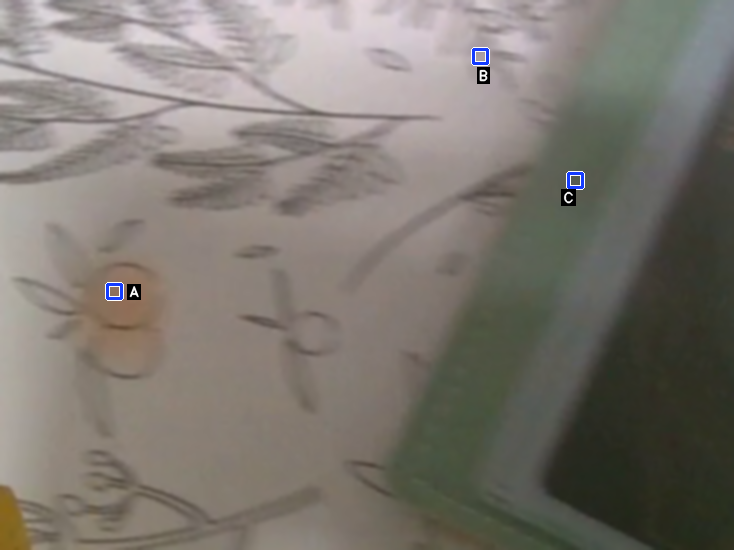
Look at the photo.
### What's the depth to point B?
134 mm

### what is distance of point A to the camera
136 mm

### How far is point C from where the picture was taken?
131 mm

